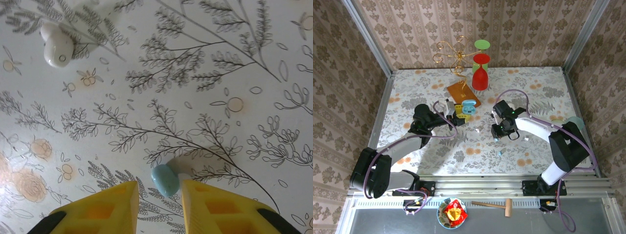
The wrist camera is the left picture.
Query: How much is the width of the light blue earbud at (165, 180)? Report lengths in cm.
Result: ~1.5 centimeters
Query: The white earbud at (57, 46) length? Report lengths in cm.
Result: ~2.9 centimeters
